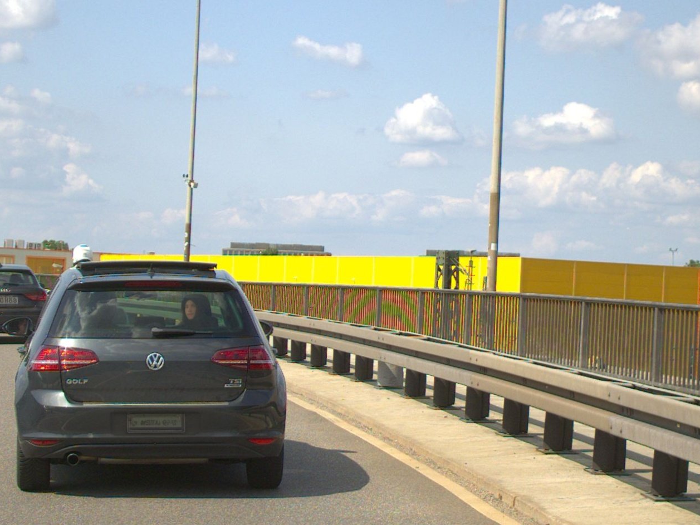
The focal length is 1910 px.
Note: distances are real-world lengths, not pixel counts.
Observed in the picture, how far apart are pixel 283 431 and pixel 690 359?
9.12m

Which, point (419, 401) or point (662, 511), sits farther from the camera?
point (419, 401)

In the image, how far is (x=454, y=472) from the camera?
13.5m

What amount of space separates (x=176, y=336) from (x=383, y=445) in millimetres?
4356

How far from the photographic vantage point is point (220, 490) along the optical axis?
11.8m

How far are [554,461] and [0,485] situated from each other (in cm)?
384

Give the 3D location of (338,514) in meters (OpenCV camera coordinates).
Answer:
(-0.07, 1.47, 11.23)

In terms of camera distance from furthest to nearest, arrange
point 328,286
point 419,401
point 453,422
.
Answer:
point 328,286 → point 419,401 → point 453,422

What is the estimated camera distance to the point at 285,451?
11423 millimetres

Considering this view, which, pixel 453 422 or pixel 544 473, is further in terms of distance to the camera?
pixel 453 422

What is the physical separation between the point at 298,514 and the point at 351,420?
6.34 meters

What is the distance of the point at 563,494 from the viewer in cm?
1172

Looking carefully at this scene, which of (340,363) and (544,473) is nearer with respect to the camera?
(544,473)

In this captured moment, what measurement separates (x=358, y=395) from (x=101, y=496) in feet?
24.8

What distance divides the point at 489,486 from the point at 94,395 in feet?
9.52

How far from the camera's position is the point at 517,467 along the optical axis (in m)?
13.1

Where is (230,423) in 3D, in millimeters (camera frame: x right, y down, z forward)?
(-705, 952, 11289)

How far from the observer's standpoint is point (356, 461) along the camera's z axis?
14136mm

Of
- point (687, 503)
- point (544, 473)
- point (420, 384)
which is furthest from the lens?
point (420, 384)

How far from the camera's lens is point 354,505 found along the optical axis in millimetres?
11740

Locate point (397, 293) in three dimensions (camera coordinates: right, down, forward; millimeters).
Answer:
(800, 525, 32208)

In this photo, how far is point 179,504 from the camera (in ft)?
37.7

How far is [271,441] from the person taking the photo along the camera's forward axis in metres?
11.3
